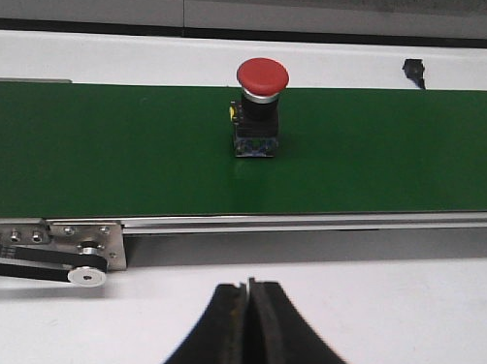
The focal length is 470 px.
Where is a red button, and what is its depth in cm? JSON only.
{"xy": [262, 76], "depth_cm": 34.0}
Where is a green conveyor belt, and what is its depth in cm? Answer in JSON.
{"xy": [48, 149], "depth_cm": 37.8}
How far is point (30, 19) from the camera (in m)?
0.579
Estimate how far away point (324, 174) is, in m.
0.388
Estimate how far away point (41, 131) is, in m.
0.389
